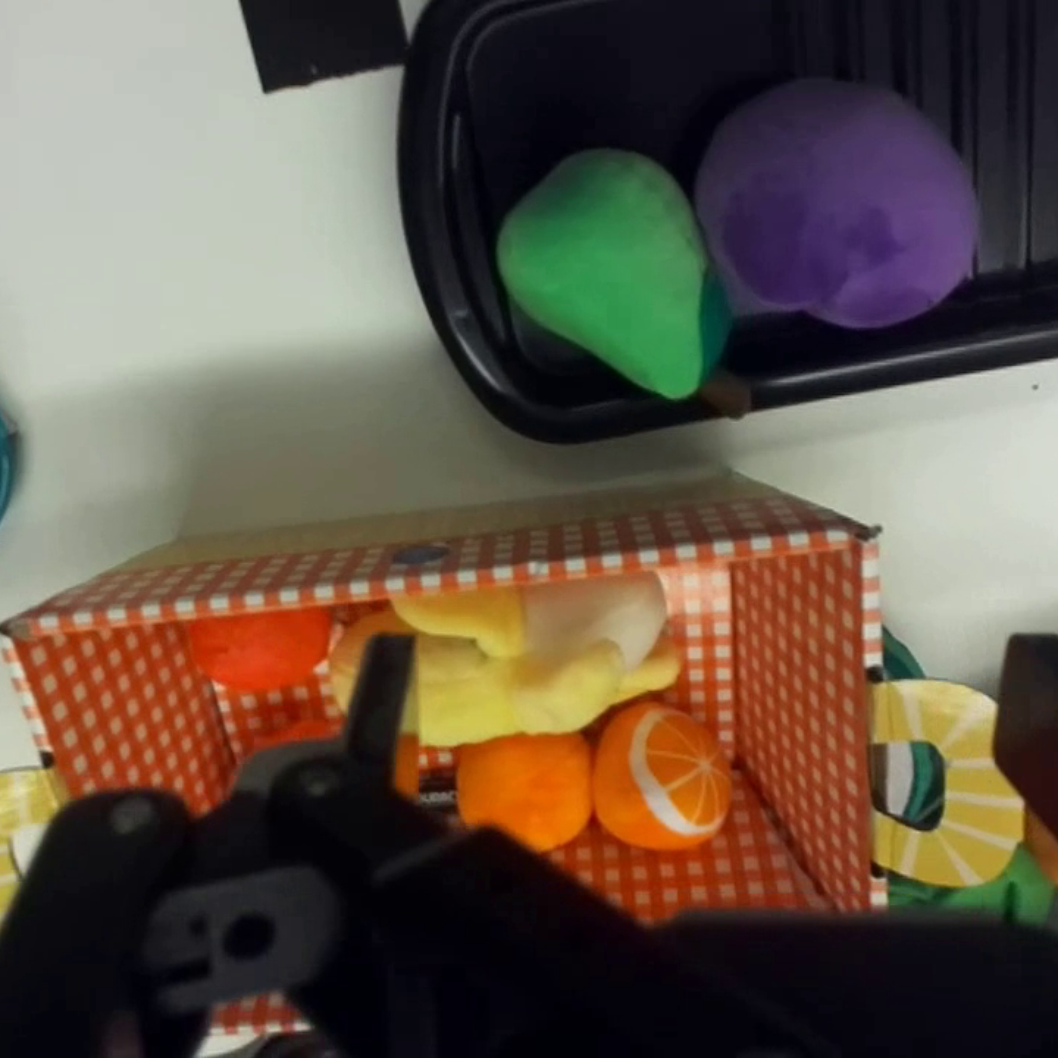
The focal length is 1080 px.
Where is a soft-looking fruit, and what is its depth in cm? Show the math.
Location: (661, 769)
Endpoints: (662, 706), (662, 850)
Size in the image = 850 − 706 = 144 px
Real size ≈ 5.4 cm
Depth = focal length × real size / size in the image = 1080 × 5.4 / 144 = 40.5 cm
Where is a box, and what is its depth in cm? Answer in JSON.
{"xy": [127, 722], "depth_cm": 38.4}
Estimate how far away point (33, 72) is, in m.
0.358
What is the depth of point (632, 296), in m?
0.322
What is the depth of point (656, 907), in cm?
41.1
